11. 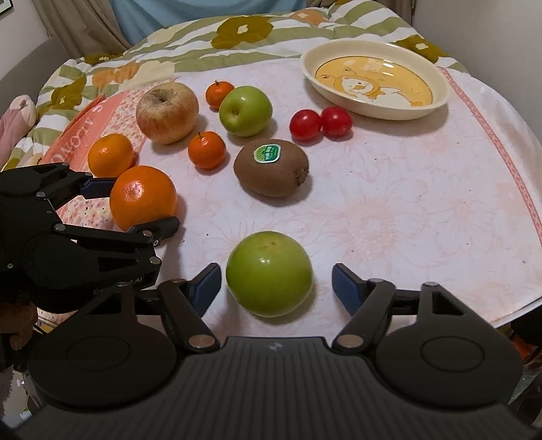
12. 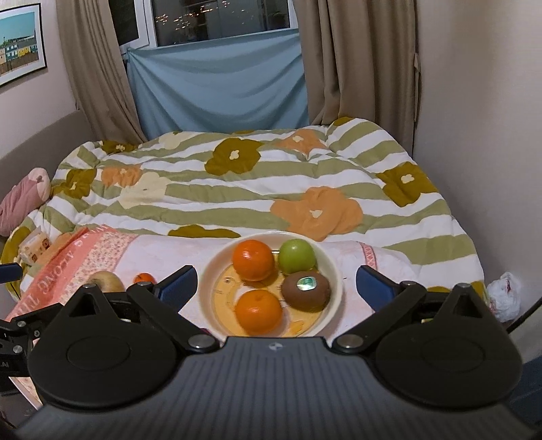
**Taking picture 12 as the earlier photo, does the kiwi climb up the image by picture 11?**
yes

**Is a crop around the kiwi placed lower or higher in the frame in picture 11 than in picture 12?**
higher

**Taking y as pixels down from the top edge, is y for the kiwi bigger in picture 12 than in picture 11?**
yes

